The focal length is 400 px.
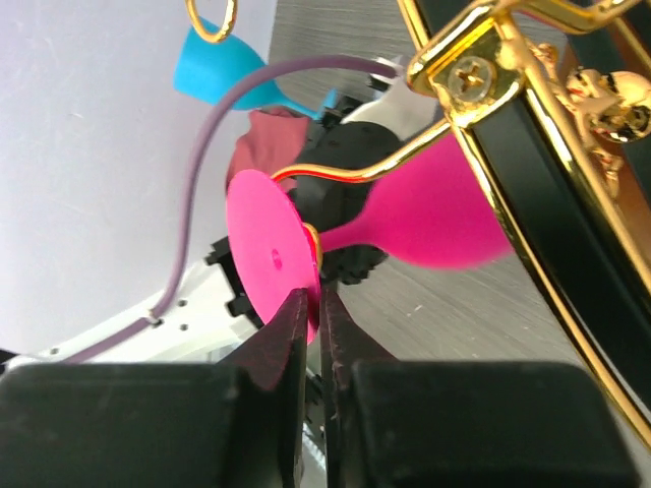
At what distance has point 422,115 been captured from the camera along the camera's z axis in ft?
1.050

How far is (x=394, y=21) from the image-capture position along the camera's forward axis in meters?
0.434

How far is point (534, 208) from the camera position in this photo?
77 mm

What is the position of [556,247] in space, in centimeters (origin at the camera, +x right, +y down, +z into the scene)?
(4.6, 0.0, 7.7)

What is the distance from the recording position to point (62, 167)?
58.7 cm

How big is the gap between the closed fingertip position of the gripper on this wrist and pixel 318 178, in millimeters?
123

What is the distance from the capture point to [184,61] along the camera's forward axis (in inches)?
16.05

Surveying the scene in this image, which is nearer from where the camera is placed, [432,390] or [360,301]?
[432,390]

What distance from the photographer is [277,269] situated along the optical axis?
0.162 m

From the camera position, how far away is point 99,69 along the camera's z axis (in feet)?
1.822

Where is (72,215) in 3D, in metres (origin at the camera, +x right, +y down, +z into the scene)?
(-0.392, -0.053, 0.628)

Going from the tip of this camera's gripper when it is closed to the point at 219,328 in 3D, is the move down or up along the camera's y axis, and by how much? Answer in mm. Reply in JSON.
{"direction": "down", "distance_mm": 41}

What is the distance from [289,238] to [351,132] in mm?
152

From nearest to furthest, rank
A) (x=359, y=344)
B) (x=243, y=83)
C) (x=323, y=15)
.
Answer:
(x=359, y=344), (x=243, y=83), (x=323, y=15)

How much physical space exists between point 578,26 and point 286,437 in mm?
104

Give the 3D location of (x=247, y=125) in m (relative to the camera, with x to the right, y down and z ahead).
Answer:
(-0.130, -0.222, 0.720)

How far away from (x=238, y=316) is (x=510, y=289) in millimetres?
244

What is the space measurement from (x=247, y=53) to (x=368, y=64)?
0.548ft

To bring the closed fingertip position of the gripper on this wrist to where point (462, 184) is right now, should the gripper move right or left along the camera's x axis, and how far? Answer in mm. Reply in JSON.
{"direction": "right", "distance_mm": 65}

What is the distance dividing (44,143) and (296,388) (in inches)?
24.67

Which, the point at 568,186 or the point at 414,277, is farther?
the point at 414,277

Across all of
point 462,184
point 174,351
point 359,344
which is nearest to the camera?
point 359,344

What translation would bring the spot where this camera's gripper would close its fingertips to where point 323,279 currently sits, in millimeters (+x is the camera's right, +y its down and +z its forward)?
(5, 5, 153)

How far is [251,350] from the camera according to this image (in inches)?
3.41

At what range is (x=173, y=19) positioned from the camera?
578 millimetres

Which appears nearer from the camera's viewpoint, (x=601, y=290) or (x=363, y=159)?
(x=601, y=290)
